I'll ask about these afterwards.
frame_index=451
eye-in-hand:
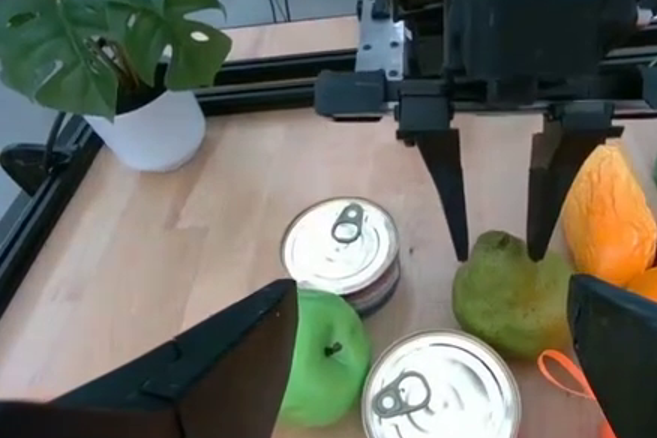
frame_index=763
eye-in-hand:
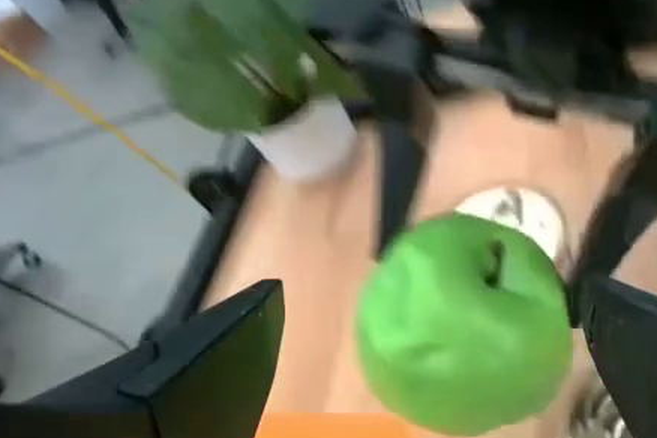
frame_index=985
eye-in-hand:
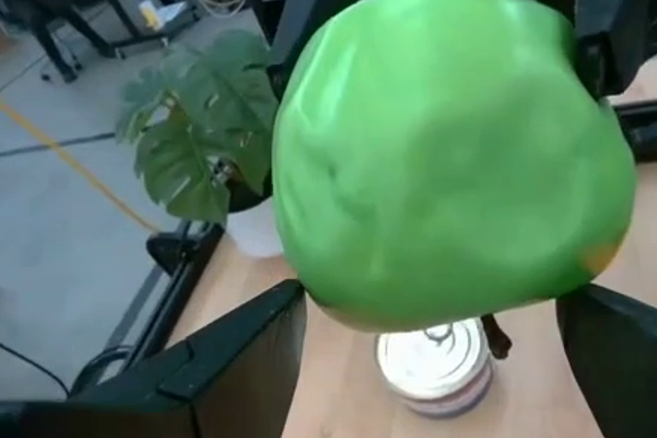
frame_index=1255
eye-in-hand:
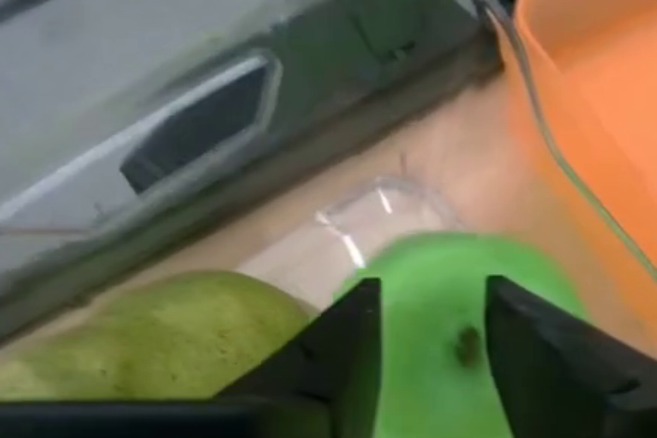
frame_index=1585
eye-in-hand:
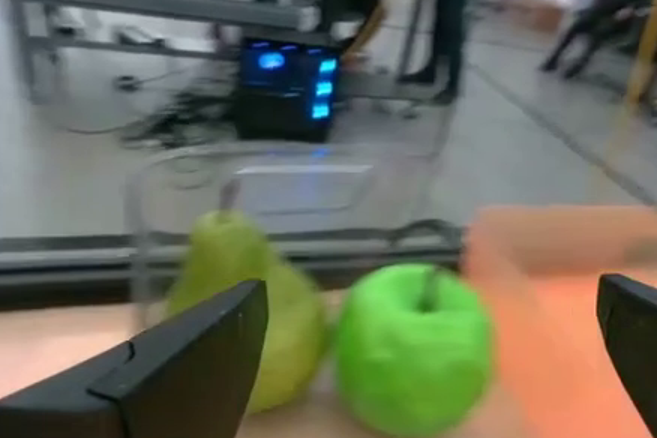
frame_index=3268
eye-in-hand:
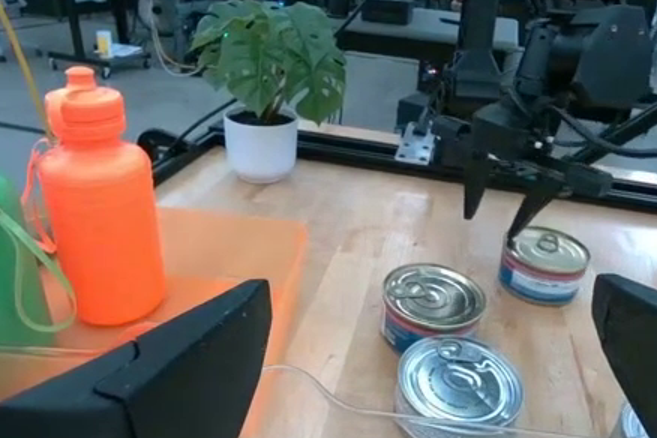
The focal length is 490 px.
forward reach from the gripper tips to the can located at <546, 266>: 316 millimeters.
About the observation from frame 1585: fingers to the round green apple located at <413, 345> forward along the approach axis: 78 millimeters.
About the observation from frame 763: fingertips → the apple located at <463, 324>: 37 millimeters.
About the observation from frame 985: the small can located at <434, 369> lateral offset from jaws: Right: 23 millimeters.
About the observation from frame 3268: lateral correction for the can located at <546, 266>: Right.
